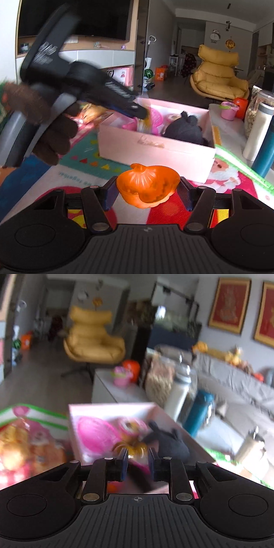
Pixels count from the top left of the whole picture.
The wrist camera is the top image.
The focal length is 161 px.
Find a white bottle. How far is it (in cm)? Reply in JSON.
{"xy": [257, 130], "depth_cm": 47.6}
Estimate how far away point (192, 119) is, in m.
0.28
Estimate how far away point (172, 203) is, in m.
0.21
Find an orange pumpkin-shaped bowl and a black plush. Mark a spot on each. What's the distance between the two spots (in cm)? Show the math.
Orange pumpkin-shaped bowl: at (148, 185), depth ≈ 13.0 cm
Black plush: at (184, 130), depth ≈ 27.7 cm
Offset in the image plane ≈ 8.6 cm
Depth offset = 27.7 - 13.0 = 14.7 cm
Total distance = sqrt(offset in the image plane^2 + depth offset^2) = sqrt(8.6^2 + 14.7^2) = 17.0 cm
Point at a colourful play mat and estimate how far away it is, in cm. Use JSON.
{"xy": [81, 160], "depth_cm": 28.2}
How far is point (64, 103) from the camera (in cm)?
13.3
